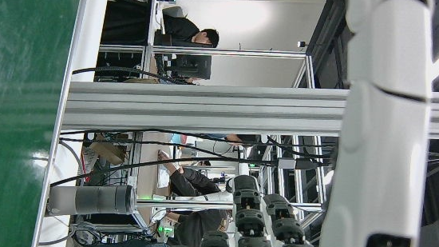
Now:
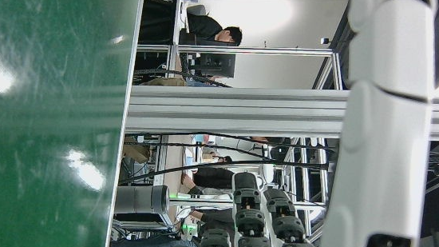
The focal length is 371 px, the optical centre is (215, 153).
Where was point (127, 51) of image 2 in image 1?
[64, 44]
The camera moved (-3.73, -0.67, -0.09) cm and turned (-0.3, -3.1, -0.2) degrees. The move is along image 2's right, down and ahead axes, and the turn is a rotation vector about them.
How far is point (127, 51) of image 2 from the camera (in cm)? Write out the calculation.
Same point in image 1: (64, 44)
Lens distortion: small
Without the rotation = (64, 44) rotated by (0.3, 3.1, 0.2) degrees = (87, 44)
Disparity in x = 87 - 127 = -40 px
Pixels from centre = 87 - 215 = -128 px
Depth = (focal length * move right - pixels from centre * move ahead) / disparity = (371 * (-3.73) - (-128) * (-0.09)) / (-40) = (-1383.83 - 11.52) / (-40) = -1395.35 / (-40) = 34.9 cm
